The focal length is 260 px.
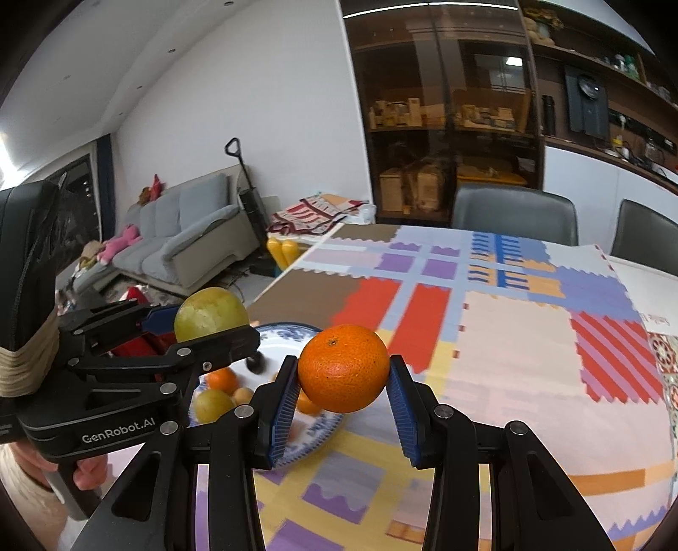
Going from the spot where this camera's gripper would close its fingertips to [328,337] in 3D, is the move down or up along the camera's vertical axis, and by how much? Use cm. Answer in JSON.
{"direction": "up", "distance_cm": 1.8}

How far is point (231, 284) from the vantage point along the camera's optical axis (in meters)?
2.058

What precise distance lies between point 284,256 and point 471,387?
47.37 inches

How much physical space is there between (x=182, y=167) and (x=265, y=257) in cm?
150.7

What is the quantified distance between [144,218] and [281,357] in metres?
3.584

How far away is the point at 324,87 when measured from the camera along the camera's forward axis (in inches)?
50.40

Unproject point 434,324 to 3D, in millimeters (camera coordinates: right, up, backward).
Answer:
(130, -45, -354)

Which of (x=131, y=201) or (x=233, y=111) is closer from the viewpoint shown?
(x=233, y=111)

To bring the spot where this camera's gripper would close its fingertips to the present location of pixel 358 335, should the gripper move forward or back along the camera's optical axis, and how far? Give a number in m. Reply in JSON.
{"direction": "back", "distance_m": 0.023}

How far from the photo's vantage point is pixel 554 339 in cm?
27.9

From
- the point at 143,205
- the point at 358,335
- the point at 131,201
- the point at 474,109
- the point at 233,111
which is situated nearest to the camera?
the point at 358,335

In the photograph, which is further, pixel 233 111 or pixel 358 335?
pixel 233 111

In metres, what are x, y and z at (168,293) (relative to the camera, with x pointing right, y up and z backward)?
(-1.645, -0.014, -2.070)

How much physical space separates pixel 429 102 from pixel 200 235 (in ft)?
5.496

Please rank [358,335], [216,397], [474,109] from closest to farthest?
[358,335] < [216,397] < [474,109]

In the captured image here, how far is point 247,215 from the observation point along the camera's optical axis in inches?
74.17

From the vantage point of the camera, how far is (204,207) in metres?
2.018

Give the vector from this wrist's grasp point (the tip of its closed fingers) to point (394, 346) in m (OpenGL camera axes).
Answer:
(0.066, -0.034, -0.207)

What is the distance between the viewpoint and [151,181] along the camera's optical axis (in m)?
2.595

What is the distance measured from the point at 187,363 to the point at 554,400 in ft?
1.145

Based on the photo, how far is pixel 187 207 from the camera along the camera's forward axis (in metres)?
2.140

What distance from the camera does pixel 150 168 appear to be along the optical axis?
8.084 ft

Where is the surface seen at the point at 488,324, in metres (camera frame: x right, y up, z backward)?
(0.210, -0.046, -0.333)

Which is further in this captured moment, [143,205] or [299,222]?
[143,205]

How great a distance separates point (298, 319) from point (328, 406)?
12.58 inches

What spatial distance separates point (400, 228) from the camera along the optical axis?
0.646 meters

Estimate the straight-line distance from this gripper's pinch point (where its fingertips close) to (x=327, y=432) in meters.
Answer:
0.149
